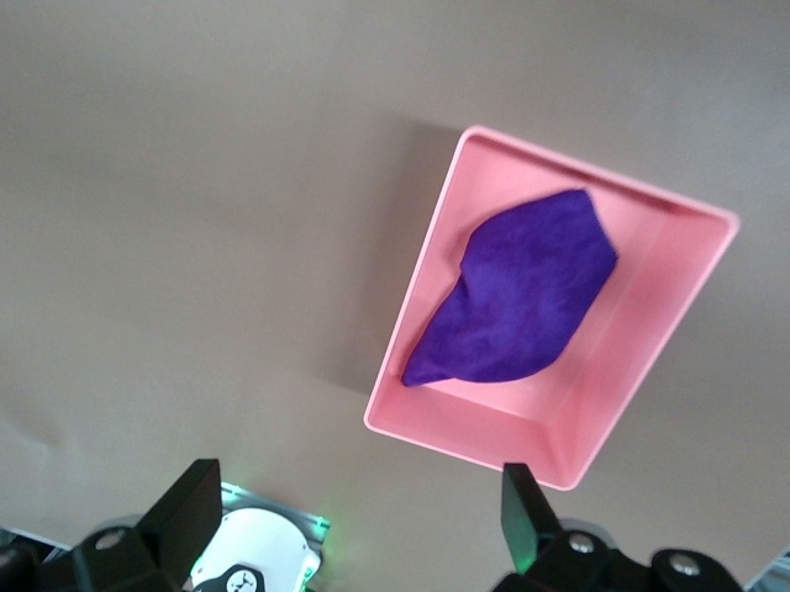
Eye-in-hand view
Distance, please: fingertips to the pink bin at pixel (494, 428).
43.2 cm

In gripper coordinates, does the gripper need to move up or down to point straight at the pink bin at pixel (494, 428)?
down

